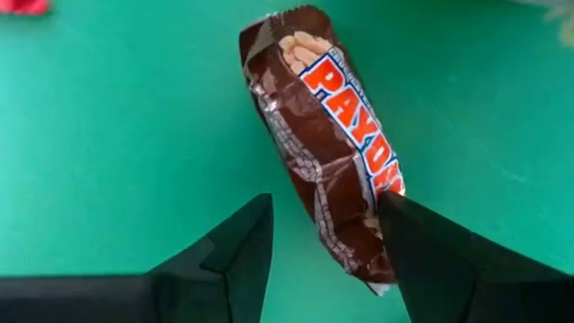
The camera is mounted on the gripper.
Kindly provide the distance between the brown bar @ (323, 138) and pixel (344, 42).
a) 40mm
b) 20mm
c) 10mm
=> a
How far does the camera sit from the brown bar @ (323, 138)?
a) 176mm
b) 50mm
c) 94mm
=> c
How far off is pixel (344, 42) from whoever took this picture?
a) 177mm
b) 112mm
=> b
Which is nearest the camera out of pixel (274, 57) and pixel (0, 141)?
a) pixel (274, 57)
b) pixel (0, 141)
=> a
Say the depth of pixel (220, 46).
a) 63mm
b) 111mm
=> b
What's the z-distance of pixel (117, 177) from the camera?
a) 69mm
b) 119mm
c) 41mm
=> b
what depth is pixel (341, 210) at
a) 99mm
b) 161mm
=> a
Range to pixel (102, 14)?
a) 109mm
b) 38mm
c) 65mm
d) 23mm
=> a
